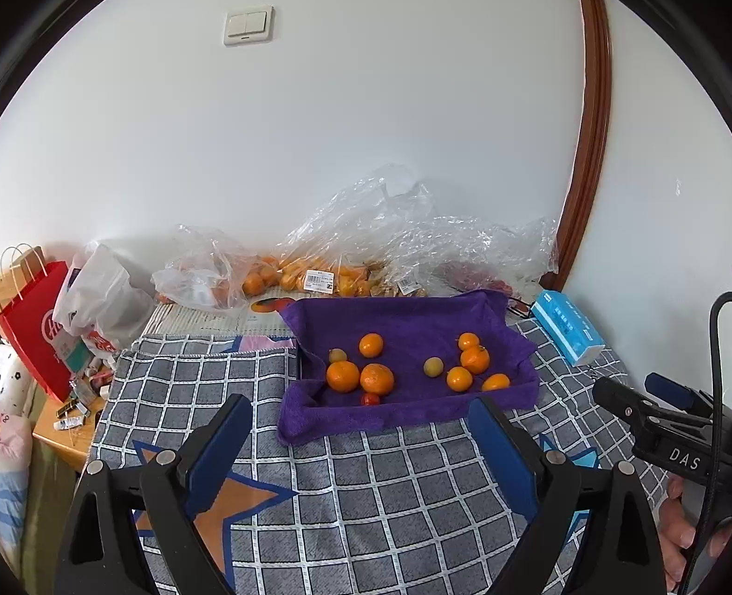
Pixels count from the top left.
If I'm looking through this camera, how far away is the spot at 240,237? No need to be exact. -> Roughly 21 in.
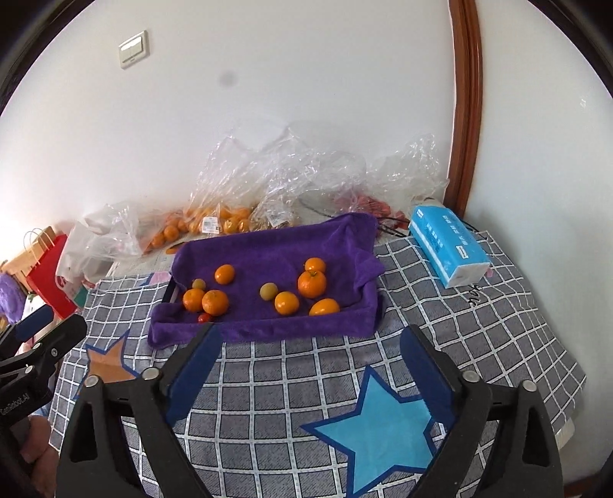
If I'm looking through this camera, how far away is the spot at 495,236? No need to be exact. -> Roughly 18 in.
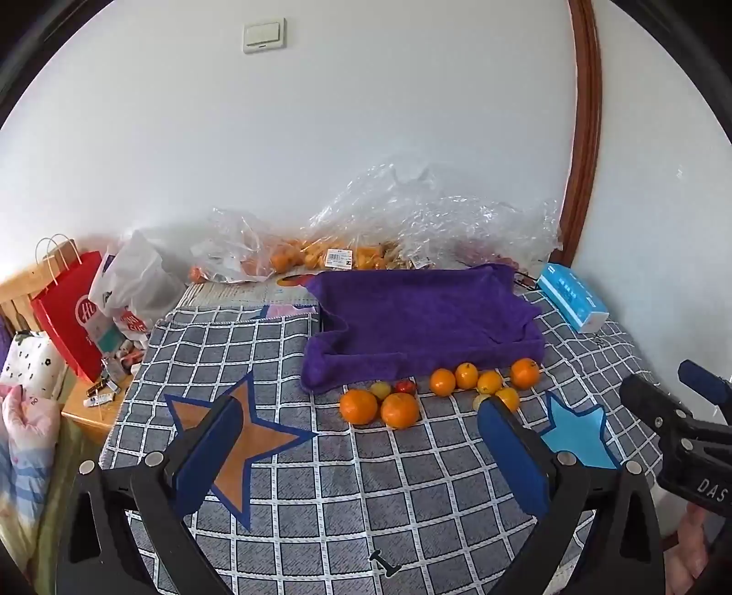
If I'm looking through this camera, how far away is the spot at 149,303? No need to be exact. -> Roughly 19 in.
